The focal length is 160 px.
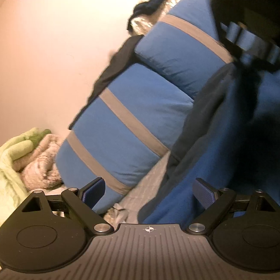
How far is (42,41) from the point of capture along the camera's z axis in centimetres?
75.2

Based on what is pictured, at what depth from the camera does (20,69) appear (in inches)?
32.03

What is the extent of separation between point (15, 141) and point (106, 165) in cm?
51.0

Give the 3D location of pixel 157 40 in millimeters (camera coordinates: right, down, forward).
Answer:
(56, -343, 470)

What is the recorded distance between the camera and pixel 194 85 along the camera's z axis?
1.528 feet

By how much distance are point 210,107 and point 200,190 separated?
9.73 inches

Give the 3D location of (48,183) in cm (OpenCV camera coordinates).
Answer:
(-38.7, 17.9, 57.5)

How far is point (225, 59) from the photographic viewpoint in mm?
410

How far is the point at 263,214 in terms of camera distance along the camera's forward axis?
0.06 m

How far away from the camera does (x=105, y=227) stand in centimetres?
6.0

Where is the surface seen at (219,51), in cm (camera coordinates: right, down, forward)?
(24.8, -28.7, 40.9)

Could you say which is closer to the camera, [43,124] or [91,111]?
[91,111]

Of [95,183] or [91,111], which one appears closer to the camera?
[95,183]

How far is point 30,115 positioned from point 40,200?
3.690 ft

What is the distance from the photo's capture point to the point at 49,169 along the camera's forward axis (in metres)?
0.64

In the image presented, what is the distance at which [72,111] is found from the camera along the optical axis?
0.90m

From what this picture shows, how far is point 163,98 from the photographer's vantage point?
0.48 m

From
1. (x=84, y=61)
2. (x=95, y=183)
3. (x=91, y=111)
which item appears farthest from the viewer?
(x=84, y=61)

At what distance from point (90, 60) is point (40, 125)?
0.55 meters

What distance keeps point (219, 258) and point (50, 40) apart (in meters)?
1.16

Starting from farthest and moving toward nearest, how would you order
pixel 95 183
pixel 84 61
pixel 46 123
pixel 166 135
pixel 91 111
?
pixel 46 123
pixel 84 61
pixel 91 111
pixel 166 135
pixel 95 183

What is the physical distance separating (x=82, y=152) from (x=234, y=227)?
55.5 cm

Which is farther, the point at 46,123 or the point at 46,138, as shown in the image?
the point at 46,123
